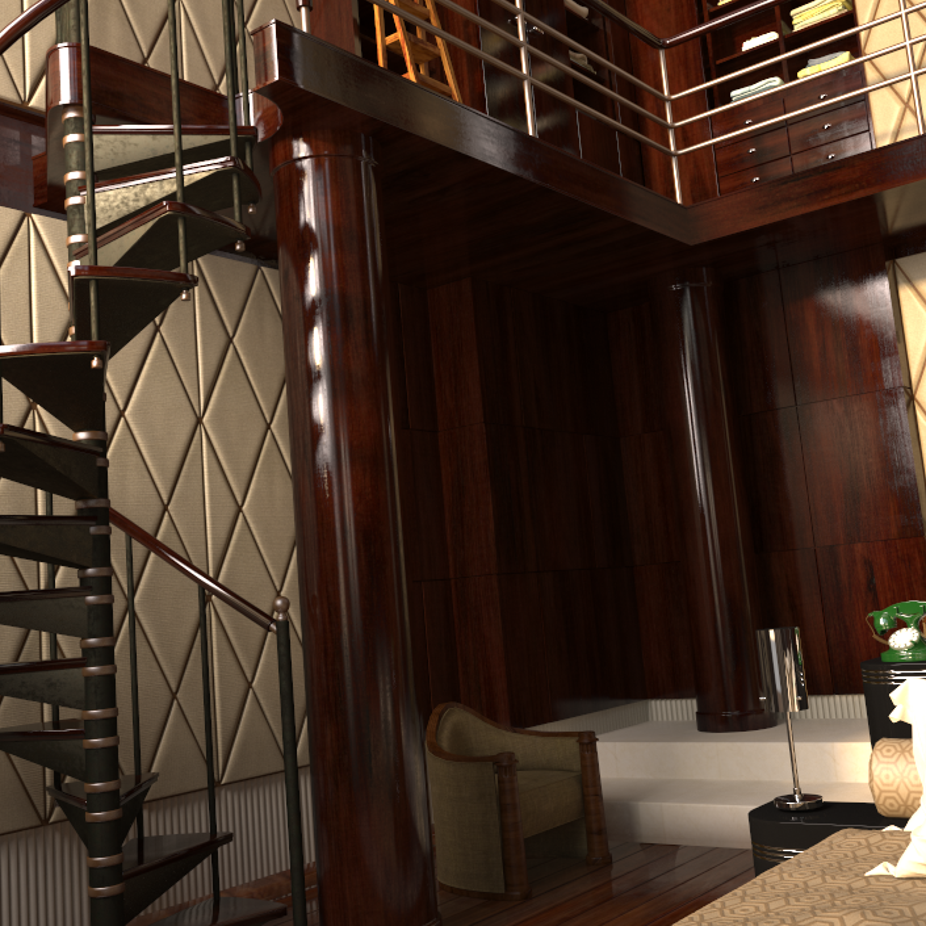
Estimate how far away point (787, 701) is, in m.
2.55
